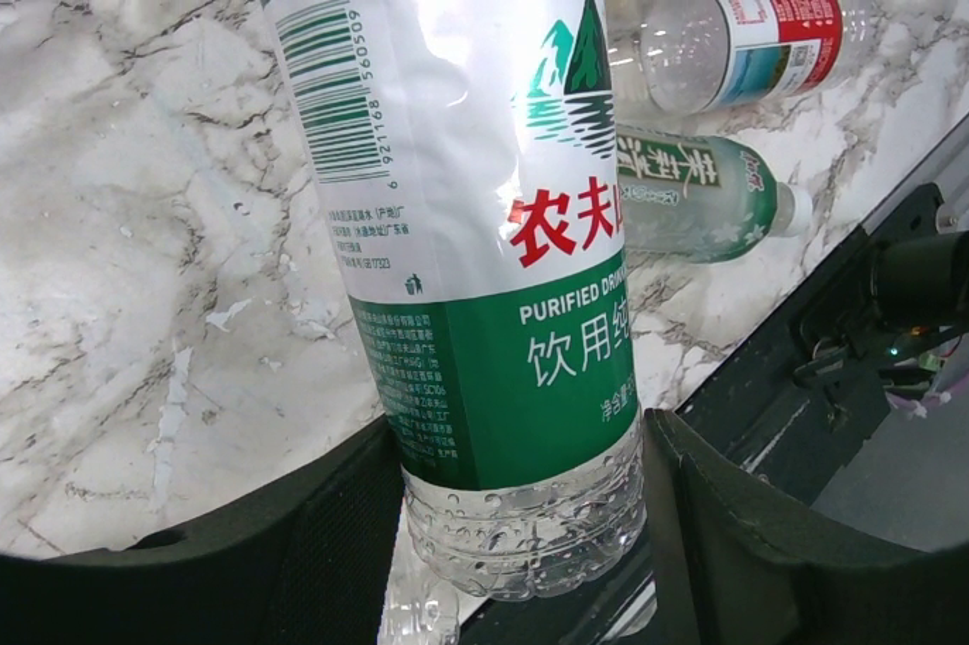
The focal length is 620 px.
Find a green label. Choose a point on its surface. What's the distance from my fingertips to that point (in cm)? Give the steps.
Where the fingertips would meet: at (524, 422), depth ~ 14.9 cm
Green label: at (502, 367), depth ~ 10.9 cm
Ahead = object depth - fingertip depth = 10.9 - 14.9 = -4.0 cm
Right of the fingertips ~ -0.2 cm
Down from the fingertips ~ -1.5 cm
Straight-line distance = sqrt(ahead**2 + right**2 + down**2) = sqrt((-4.0)**2 + (-0.2)**2 + (-1.5)**2) = 4.3 cm
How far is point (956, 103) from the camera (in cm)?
50.4
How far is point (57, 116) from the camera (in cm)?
21.5
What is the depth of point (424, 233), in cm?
10.0
